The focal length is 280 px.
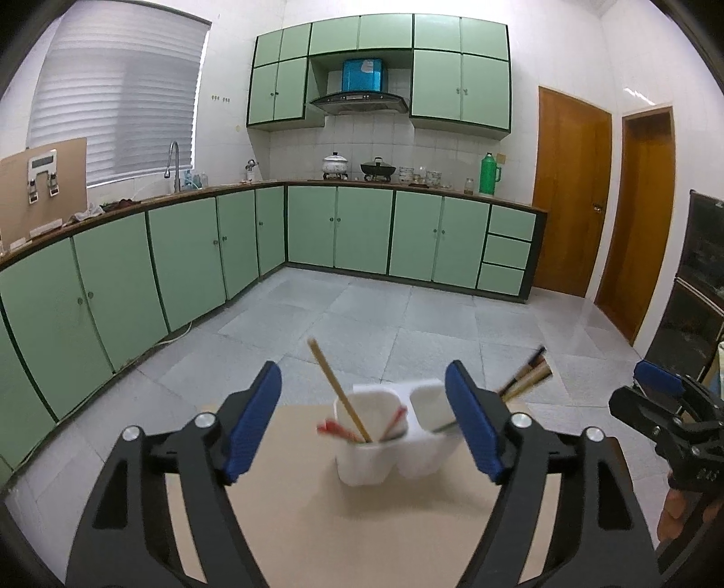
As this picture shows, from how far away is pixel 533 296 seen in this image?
7.204ft

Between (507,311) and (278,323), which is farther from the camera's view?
(507,311)

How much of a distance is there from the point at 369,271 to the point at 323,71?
203.1cm

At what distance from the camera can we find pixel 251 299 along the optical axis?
72.35 inches

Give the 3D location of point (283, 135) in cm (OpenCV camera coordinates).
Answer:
(-85.6, -170.6, 251.2)

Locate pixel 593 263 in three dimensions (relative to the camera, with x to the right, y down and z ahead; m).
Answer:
(2.360, -0.340, 2.124)

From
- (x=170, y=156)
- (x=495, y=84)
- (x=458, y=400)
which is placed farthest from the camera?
(x=495, y=84)

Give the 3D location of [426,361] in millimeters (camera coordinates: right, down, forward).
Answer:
(312, 325, 1341)

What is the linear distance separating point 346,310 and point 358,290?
350mm

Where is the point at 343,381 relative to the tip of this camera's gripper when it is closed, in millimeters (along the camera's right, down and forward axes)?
(-89, 337, 1048)

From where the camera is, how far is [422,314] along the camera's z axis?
5.856 ft

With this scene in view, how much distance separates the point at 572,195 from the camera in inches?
77.14

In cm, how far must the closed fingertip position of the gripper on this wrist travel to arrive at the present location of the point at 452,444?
20.9

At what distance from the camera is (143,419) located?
2.570 feet

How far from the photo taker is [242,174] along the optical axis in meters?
2.292

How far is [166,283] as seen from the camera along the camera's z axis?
1.188m

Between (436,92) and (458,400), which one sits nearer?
(458,400)

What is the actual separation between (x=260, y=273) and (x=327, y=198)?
805 millimetres

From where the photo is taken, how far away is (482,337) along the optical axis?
1.564m

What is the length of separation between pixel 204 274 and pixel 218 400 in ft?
2.649

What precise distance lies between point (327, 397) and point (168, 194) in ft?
5.625

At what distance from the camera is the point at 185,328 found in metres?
1.407

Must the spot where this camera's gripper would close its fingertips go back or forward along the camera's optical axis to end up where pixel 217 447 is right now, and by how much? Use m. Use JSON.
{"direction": "back", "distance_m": 0.060}

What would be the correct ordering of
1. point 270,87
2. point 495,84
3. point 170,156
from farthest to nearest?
point 270,87 → point 495,84 → point 170,156

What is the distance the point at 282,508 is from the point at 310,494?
0.041 metres

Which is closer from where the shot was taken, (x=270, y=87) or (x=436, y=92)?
(x=436, y=92)

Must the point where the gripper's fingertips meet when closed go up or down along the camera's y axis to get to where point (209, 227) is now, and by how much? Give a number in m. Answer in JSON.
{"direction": "up", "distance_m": 0.440}
